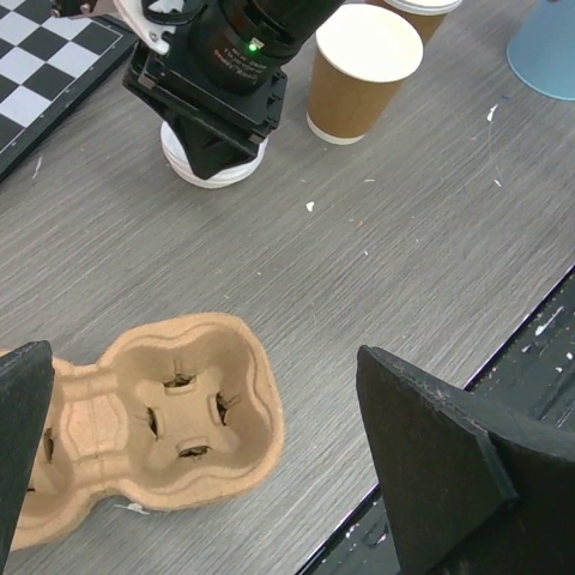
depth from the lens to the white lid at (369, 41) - 41.7 centimetres.
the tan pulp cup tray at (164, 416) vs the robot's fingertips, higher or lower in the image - Lower.
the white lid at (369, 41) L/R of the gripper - Right.
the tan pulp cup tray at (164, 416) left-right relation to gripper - Left.
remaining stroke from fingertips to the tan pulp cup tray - 6.9 centimetres.
